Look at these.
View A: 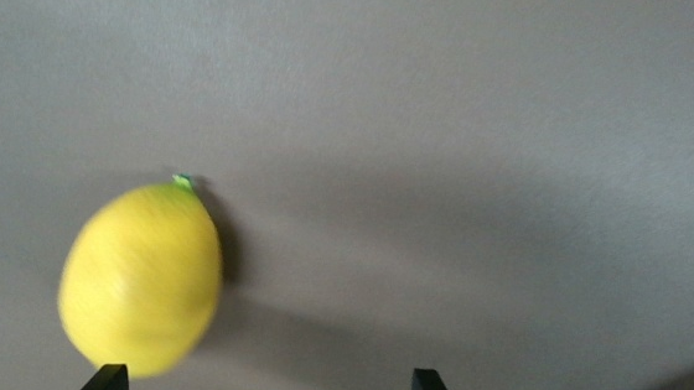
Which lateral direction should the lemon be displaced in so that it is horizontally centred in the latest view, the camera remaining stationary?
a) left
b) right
b)
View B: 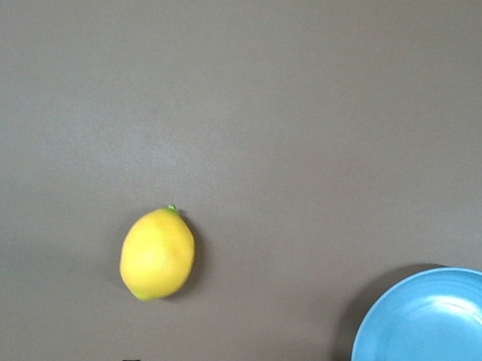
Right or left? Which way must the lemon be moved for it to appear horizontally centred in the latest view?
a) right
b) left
a)
